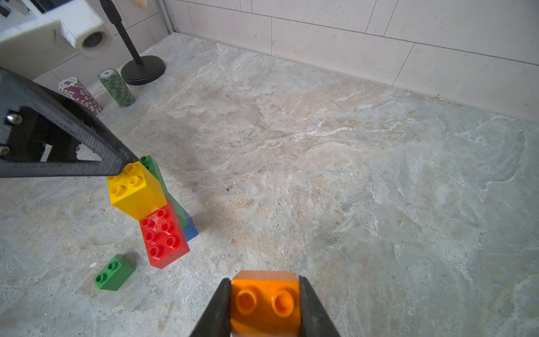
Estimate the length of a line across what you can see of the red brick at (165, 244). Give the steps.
True span ≈ 5.0 cm
Edges: (154, 212), (172, 262)
Span in the image = sqrt((172 - 154)^2 + (262 - 212)^2) = 53 px
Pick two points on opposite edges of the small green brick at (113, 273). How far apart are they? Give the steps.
True span ≈ 3.4 cm
Edges: (105, 266), (123, 283)
Span in the image = sqrt((123 - 105)^2 + (283 - 266)^2) = 25 px
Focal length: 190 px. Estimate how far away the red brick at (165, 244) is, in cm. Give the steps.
Distance from the camera = focal length * true span / span in the image = 190 * 5.0 / 53 = 17.9 cm
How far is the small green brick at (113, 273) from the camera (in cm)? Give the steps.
Distance from the camera = focal length * true span / span in the image = 190 * 3.4 / 25 = 25.8 cm
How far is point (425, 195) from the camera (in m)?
0.298
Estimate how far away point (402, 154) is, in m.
0.340
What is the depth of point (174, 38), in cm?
65.3
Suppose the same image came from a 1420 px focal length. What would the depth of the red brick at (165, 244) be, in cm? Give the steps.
Distance from the camera = focal length * true span / span in the image = 1420 * 5.0 / 53 = 134.0 cm
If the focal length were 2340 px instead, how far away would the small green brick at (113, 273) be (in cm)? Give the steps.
Distance from the camera = focal length * true span / span in the image = 2340 * 3.4 / 25 = 318.2 cm
